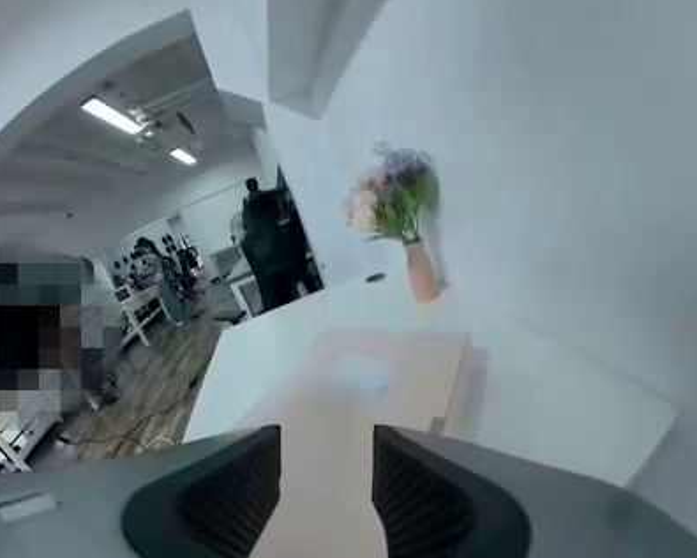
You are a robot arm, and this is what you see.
**Identify the one closer to the camera: the surface at [567, 272] or the point at [360, 384].**
surface at [567, 272]

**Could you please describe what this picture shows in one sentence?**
A gripper's two black fingers point toward a white table holding a pale, flat box-like object and a vase of flowers, with a workspace and a few people in the background.

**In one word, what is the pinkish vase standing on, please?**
Table

**Tell me the distance from the camera to the surface at [346, 331]. In centimetres, please. Leave out the unit.**
56.6

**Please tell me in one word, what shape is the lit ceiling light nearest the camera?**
Rectangular

